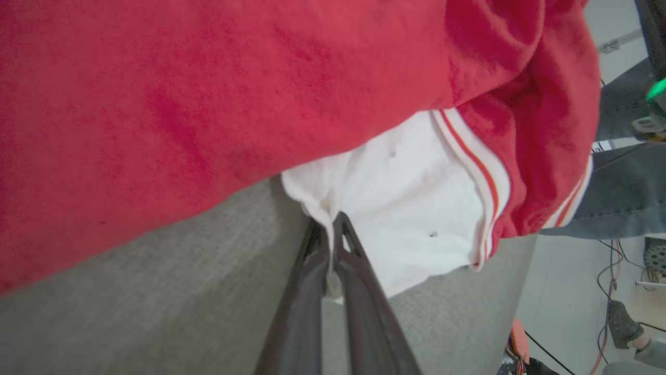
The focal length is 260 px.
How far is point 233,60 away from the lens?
8.7 cm

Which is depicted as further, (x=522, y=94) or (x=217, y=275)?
(x=522, y=94)

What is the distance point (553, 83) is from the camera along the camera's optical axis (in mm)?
144

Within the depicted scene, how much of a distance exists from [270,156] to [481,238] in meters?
0.138

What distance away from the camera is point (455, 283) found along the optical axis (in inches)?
6.05

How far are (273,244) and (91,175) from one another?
0.188ft

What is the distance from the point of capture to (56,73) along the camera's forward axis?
67 mm

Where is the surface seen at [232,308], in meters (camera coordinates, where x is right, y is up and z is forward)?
(-0.033, -0.043, 0.084)

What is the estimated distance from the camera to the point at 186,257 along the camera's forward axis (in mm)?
79

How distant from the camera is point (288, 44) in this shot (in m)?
0.095

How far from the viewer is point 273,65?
0.093 meters

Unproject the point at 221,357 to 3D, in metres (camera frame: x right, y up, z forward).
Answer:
(-0.036, -0.058, 0.082)

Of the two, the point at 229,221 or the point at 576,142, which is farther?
the point at 576,142

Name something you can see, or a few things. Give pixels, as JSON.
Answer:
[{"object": "white cloth", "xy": [411, 208]}]

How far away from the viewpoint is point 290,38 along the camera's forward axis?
95 mm

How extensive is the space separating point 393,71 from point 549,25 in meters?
0.111
